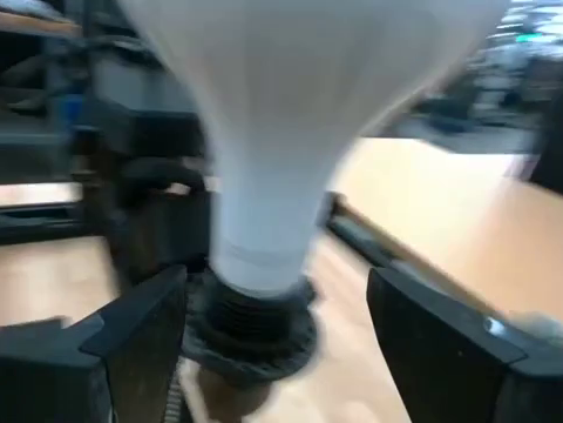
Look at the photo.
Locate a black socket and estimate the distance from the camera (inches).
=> x=248, y=335, 5.0 in
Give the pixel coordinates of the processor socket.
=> I can't find the processor socket in this picture.
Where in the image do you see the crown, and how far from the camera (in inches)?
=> No crown in view, so I can't say.
